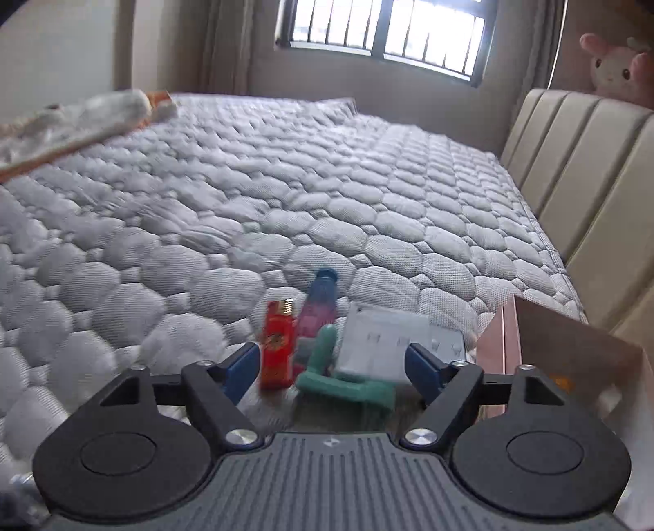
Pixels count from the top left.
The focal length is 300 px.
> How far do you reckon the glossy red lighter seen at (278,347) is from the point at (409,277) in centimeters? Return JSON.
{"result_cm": 17.6}
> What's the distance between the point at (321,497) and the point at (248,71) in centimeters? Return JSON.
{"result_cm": 242.9}
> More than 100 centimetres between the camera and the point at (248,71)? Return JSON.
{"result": true}
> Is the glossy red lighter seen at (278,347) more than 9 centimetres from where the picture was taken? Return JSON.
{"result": true}
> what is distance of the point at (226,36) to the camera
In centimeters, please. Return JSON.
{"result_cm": 157.9}
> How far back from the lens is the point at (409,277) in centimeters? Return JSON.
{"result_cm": 33.4}
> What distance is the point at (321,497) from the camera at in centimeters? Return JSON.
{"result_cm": 4.2}
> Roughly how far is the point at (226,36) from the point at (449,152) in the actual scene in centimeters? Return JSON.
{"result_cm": 188.5}
